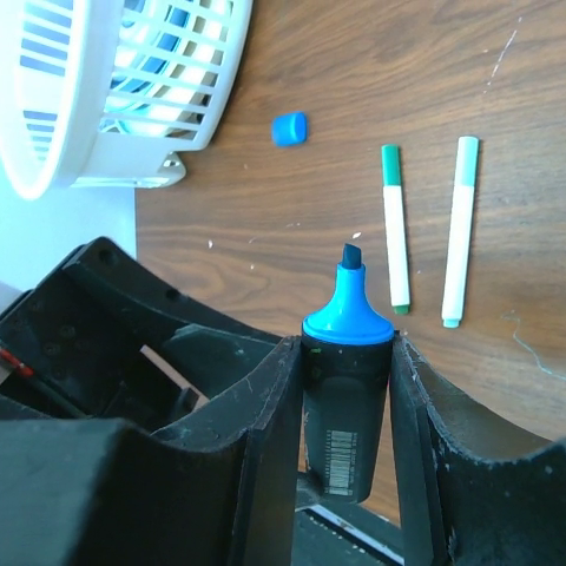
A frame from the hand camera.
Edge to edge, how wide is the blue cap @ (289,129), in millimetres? 34 millimetres.
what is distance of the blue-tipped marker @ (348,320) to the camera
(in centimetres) 13.3 centimetres.
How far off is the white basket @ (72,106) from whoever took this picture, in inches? 14.6 inches.
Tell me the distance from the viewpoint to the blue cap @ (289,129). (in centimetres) 39.9 centimetres.
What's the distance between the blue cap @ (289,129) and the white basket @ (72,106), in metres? 0.175 metres.
